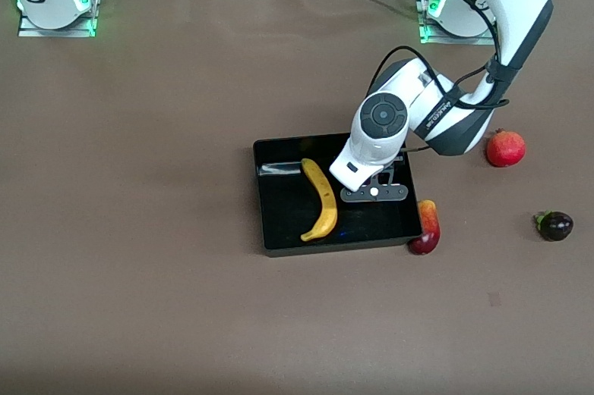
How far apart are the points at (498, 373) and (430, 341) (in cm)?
14.5
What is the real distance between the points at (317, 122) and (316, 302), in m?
0.427
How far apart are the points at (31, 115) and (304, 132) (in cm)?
65.3
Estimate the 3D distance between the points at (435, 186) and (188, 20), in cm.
73.4
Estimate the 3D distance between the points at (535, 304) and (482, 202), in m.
0.239
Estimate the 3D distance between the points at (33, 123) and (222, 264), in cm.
57.3
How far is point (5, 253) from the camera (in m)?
1.077
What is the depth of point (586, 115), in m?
1.185
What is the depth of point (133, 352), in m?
1.010
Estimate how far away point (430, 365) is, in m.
1.002
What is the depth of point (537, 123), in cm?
117.7
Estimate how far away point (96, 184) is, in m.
1.128
